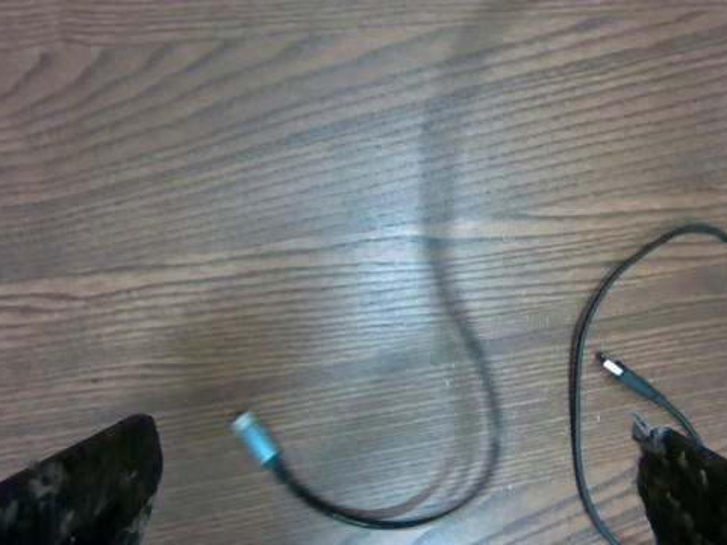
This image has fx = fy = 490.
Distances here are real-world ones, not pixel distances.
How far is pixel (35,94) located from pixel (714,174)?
414 mm

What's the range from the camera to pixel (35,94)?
283 mm

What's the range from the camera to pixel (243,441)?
278 mm

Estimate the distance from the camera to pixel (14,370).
273 mm

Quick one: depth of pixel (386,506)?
281 mm

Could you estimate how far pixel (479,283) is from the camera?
292 mm

